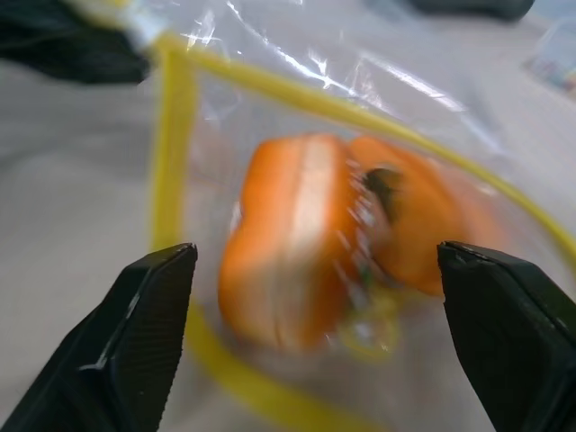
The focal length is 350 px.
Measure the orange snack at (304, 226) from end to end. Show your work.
True size ≈ 7.1 cm
Endpoints: (271, 345), (330, 136)
Apparent size = √((330 - 271)² + (345 - 136)²) = 217 px
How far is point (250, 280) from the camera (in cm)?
9.7
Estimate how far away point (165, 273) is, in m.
0.076
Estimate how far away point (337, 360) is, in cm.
11.2
